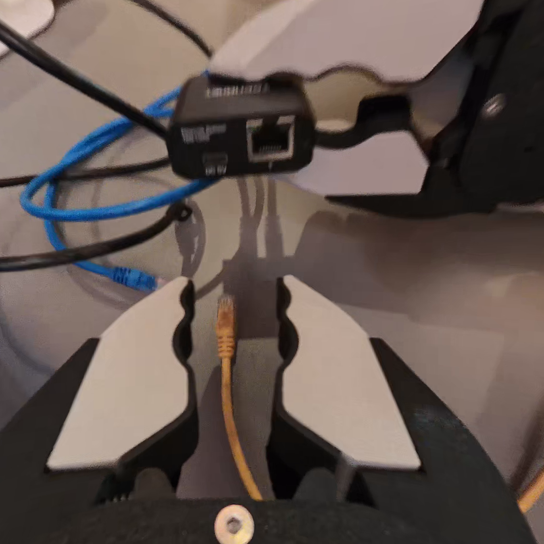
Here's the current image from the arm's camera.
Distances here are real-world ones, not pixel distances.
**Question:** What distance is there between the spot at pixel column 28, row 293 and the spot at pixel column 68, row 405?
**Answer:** Approx. 19.0 cm.

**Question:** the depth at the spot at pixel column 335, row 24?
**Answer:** Approx. 11.7 cm.

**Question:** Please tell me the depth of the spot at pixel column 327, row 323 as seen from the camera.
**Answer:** Approx. 10.0 cm.

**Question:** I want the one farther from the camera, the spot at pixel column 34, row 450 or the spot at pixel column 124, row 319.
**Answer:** The spot at pixel column 124, row 319.

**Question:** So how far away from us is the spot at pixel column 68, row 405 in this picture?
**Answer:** Approx. 6.5 cm.

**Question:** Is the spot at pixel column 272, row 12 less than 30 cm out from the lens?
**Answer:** Yes.

